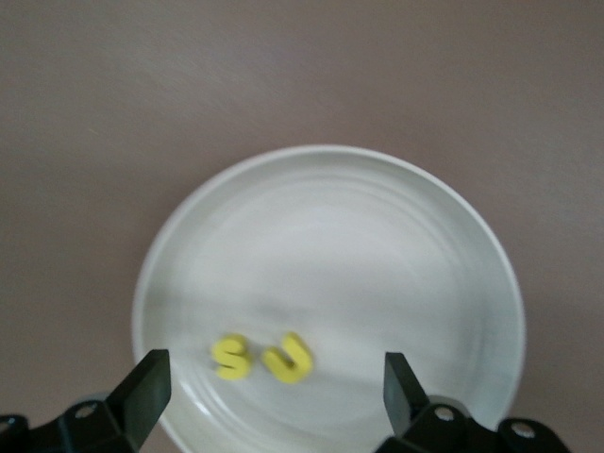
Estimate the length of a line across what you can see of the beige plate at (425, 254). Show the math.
True span ~ 19.4 cm
Edge pixels: (134, 299), (521, 299)
Span in pixels = 521 - 134 = 387 px
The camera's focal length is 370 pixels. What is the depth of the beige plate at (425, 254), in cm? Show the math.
Distance from the camera = focal length * true span / span in pixels = 370 * 19.4 / 387 = 18.5 cm
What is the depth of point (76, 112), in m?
0.204
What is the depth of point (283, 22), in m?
0.192
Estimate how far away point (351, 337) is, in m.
0.207
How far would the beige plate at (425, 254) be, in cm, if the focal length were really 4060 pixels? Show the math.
Distance from the camera = focal length * true span / span in pixels = 4060 * 19.4 / 387 = 203.5 cm
